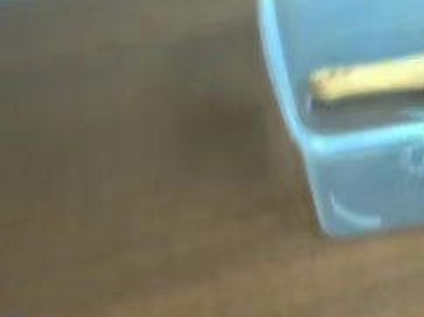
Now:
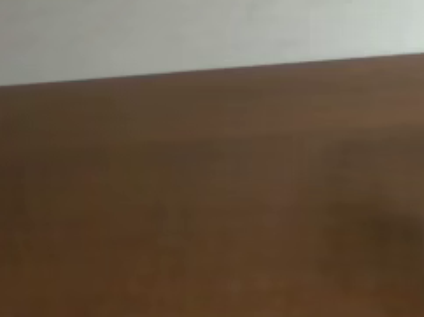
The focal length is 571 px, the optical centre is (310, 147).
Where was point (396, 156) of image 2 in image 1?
[232, 50]
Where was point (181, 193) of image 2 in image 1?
[35, 116]
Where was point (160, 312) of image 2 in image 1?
[40, 226]
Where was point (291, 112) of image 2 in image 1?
[129, 19]
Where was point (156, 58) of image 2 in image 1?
out of view
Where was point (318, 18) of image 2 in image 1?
out of view
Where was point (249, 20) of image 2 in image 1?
out of view
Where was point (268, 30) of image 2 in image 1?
out of view
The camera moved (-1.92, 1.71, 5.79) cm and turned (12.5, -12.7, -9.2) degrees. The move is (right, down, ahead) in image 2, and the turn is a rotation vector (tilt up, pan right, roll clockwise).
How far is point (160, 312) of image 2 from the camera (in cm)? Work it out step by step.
Match in image 1: (40, 226)
Lens distortion: small
Corrected for the turn = (40, 226) rotated by (-12.5, 12.7, 9.2) degrees = (155, 313)
Shift in x = 155 - 160 = -5 px, too small to triangulate
Depth: about 33.9 cm
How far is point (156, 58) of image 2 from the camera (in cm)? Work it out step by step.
Match in image 1: out of view, so can't triangulate
Depth: about 63.9 cm
